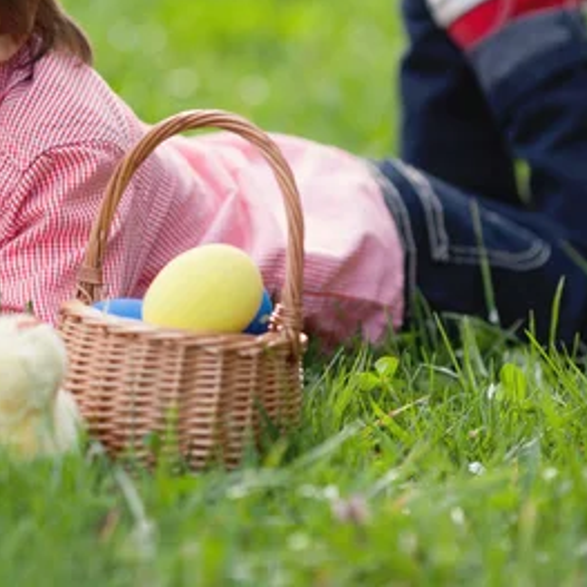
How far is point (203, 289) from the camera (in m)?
2.36
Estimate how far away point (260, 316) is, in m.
2.59
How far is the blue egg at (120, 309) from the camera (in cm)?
252.7
